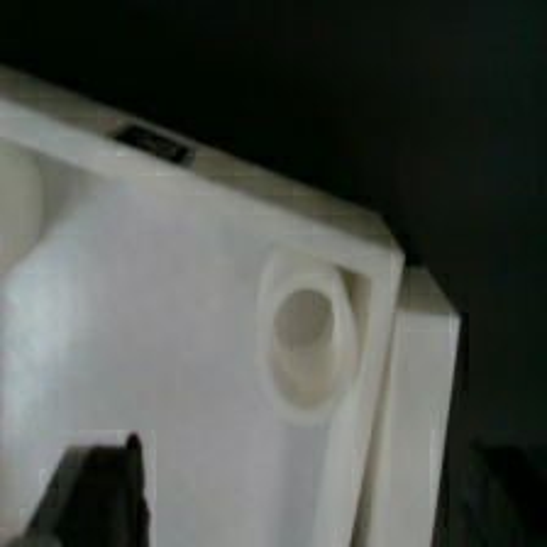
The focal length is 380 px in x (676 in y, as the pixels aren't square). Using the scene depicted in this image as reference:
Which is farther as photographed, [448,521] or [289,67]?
[448,521]

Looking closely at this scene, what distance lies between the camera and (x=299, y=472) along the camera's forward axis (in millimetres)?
169

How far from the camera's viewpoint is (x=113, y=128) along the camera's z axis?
12.8 cm

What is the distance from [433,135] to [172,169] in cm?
9.5

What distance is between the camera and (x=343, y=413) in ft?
0.472

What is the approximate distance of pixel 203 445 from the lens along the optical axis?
0.166m

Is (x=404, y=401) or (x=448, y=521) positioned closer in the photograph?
(x=404, y=401)

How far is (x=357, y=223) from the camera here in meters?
0.134

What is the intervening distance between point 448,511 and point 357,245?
0.325 feet

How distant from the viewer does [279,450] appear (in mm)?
167

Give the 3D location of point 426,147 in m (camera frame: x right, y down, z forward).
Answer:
(0.056, -0.026, 0.145)

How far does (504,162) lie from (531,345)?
47 mm

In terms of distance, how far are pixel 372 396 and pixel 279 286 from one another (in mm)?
38

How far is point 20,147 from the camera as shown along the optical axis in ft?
0.443

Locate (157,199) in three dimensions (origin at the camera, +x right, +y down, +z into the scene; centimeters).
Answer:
(-4.5, -1.5, 14.6)

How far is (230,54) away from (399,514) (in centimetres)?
11.3

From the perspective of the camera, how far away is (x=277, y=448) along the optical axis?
0.167 m

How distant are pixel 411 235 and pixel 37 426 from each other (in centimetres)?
16.1

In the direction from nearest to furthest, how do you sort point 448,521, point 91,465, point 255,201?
point 91,465 < point 255,201 < point 448,521

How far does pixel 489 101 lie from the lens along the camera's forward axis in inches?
5.60

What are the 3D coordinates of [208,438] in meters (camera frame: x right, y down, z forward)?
(-0.029, 0.041, 0.165)

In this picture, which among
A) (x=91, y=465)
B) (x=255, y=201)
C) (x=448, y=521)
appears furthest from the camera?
(x=448, y=521)

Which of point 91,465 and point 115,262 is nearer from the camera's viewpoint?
point 91,465
